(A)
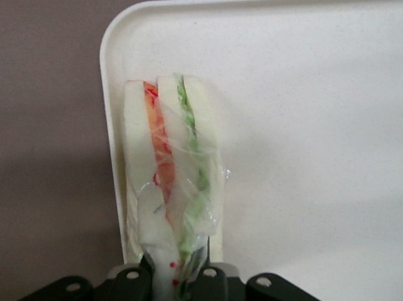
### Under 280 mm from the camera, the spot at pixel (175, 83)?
yes

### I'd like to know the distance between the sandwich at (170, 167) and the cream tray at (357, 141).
~137 mm

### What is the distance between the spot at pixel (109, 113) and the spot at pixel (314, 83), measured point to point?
~132 mm

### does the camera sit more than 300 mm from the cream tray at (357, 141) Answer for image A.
no

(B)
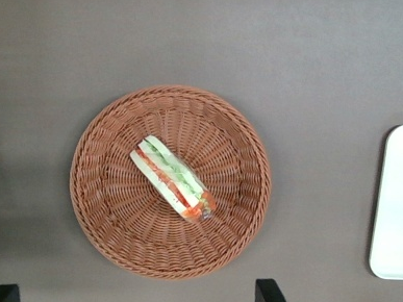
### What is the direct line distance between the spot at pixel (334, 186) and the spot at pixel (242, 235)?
~177 mm

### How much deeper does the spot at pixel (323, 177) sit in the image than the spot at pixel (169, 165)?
~106 mm

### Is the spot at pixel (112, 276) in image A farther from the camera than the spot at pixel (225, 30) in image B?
no

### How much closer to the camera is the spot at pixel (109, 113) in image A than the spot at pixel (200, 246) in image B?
431 mm

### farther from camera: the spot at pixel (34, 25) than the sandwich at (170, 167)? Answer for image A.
yes

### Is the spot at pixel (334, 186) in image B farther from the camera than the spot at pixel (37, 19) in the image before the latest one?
yes

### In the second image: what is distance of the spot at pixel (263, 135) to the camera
~644 mm

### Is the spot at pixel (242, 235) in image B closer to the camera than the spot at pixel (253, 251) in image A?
no

